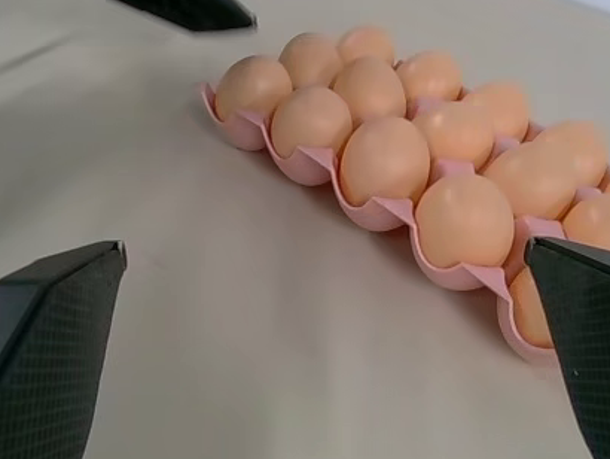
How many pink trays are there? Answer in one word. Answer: One
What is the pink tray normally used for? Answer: Holding and protecting eggs
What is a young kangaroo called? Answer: A joey
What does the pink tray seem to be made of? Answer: Plastic or moulded pulp
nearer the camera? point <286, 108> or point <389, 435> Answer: Point <389, 435> is closer to the camera.
